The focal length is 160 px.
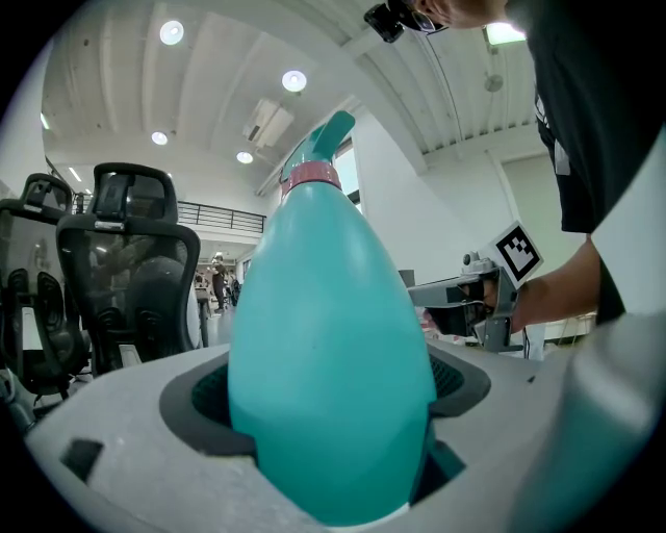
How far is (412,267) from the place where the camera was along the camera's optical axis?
2.285 metres

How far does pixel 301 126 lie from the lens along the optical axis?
12.184ft

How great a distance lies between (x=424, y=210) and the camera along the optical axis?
2147 millimetres

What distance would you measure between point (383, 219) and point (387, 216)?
3.68 inches

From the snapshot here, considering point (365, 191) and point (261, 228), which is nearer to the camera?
point (365, 191)

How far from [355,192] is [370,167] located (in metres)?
0.671

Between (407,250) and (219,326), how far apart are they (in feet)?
12.148

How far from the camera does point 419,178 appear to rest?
213.8cm

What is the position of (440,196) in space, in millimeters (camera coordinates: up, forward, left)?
(1039, 1953, -1583)

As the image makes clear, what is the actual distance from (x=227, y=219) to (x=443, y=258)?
637.4cm

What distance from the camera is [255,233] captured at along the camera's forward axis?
5.743 metres

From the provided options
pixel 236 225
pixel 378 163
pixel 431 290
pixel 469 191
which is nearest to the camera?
pixel 431 290

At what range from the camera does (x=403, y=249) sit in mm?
2391

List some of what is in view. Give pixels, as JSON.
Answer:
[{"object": "bottle", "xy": [334, 344]}]

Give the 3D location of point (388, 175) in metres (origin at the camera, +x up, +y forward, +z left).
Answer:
(1.635, 2.509, -0.985)

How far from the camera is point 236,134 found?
3622 millimetres

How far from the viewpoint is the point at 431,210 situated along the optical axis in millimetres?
2069

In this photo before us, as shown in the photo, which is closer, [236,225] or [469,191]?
[469,191]
